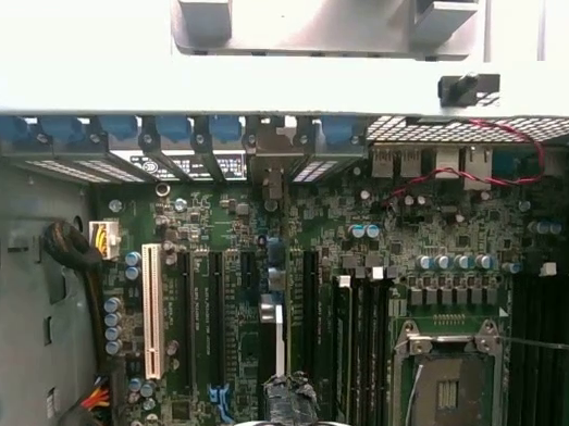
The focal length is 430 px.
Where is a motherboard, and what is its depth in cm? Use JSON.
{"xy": [337, 283], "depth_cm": 27.0}
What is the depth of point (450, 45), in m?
0.290
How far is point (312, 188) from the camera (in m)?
0.278
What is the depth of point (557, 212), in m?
0.287
